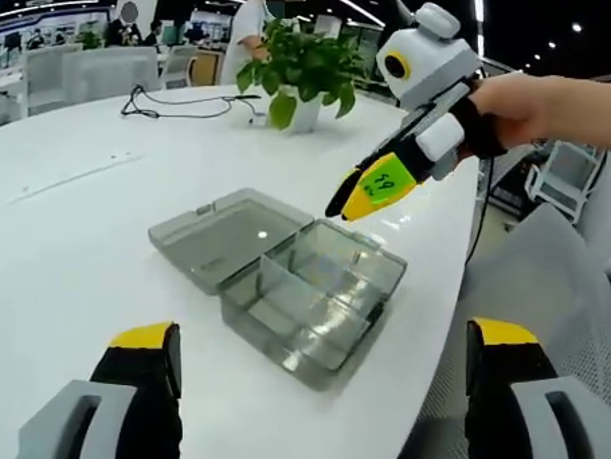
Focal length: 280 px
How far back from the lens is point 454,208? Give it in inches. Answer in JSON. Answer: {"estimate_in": 21.5}
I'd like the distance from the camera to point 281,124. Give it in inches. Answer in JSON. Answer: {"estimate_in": 26.7}
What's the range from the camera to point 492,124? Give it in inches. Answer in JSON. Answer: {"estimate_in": 7.4}
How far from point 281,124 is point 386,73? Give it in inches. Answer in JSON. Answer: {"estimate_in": 19.6}
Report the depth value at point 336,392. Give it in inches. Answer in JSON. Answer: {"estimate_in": 8.2}
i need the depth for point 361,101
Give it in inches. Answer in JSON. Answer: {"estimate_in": 62.8}
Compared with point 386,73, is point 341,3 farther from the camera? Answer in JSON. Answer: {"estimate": true}
